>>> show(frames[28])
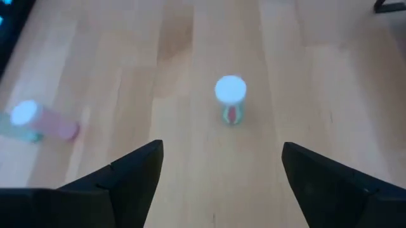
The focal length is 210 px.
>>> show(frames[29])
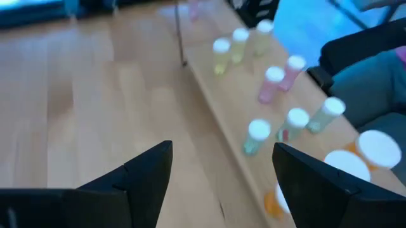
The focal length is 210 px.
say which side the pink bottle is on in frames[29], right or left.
Right.
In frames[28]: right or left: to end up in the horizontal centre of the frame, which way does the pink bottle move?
Right.
